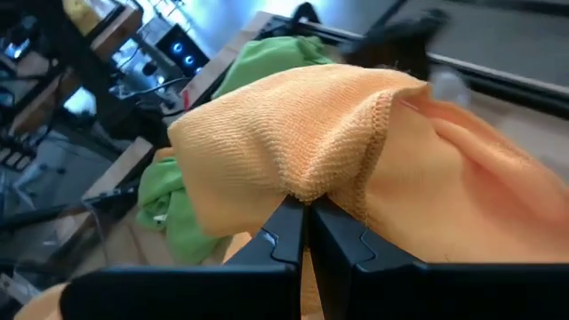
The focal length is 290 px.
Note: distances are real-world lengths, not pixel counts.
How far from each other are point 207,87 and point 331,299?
680 millimetres

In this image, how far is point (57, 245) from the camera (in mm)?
602

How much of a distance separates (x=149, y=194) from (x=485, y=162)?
0.49m

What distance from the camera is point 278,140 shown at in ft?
0.34

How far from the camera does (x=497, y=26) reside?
1427 mm

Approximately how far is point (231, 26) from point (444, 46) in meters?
1.83

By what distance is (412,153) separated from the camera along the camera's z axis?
14.3cm

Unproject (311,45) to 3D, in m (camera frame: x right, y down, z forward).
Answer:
(0.055, -0.214, 0.550)

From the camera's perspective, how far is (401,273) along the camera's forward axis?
0.04 meters

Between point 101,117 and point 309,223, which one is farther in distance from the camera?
point 101,117

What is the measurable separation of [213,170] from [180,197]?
39.1 cm

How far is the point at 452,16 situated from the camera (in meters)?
1.59

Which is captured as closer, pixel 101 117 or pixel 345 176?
pixel 345 176

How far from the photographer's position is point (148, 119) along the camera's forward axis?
1.852 feet

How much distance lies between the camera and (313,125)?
10.8 cm

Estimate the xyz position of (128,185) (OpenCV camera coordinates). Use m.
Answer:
(-0.329, 0.057, 0.615)

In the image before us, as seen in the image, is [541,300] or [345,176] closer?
[541,300]

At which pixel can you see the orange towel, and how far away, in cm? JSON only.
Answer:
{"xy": [307, 188], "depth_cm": 9.3}
